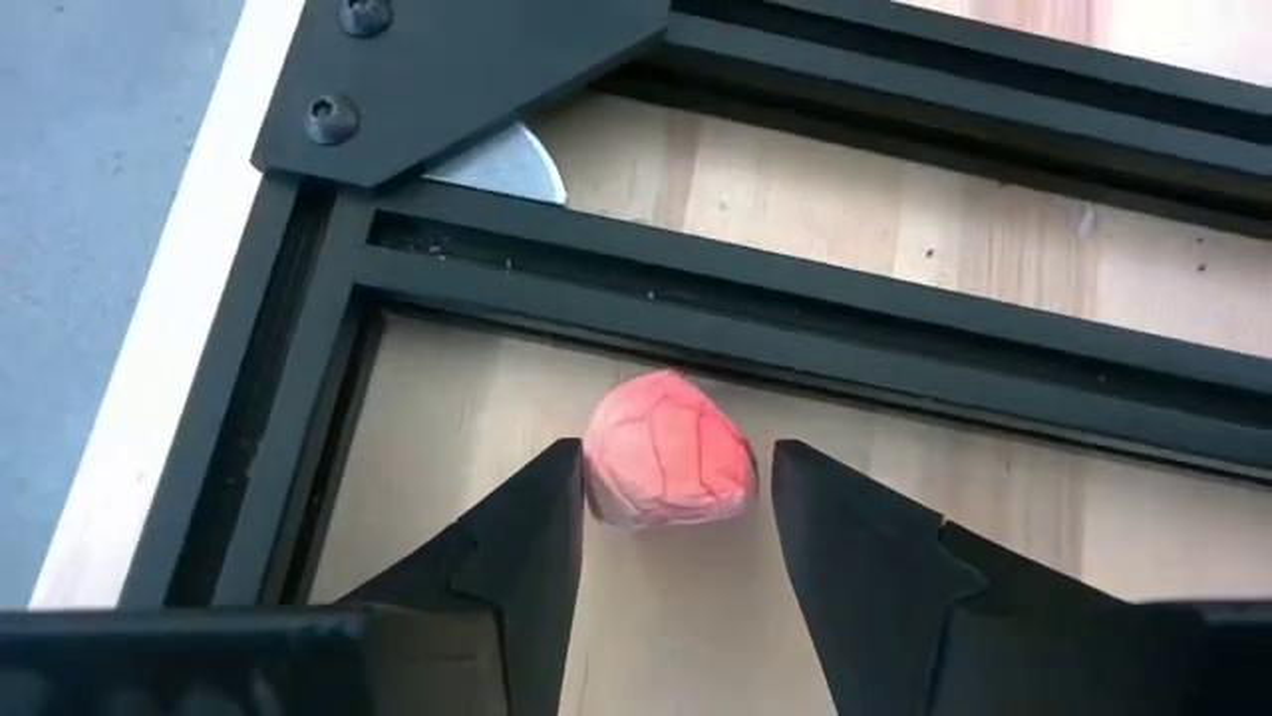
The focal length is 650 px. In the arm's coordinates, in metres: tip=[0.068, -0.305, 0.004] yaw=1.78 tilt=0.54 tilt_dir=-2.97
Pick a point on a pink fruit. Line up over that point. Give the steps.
Pink fruit: pixel (668, 456)
Where the gripper would land: (696, 470)
Error right in the picture ≈ -0.006 m
Error up in the picture ≈ 0.002 m
Picture right, in the arm's axes = (cos(yaw), sin(yaw)) = (cos(1.78), sin(1.78)) = (-0.208, 0.978)
Picture up, in the arm's axes = (-sin(yaw), cos(yaw)) = (-0.978, -0.208)
Move = error right × picture right + error up × picture up = -0.006 × (-0.208, 0.978) + 0.002 × (-0.978, -0.208) = (-0.001, -0.006) m
Goal = tip + move = (0.068, -0.305) + (-0.001, -0.006) = (0.067, -0.311) m
Distance to move = √((-0.001)² + (-0.006)²) = 0.006 m
Already lined up (within 0.02 m)? 0.006 < 0.02, so yes
